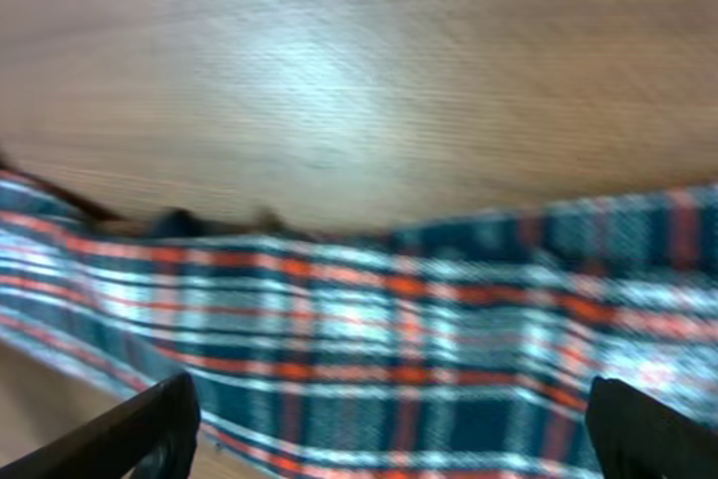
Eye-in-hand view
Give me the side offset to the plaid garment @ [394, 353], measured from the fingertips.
Left by 0.3 centimetres.
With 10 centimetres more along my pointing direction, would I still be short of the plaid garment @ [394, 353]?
Nope.
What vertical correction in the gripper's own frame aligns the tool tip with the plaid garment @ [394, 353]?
Down by 3.0 centimetres.
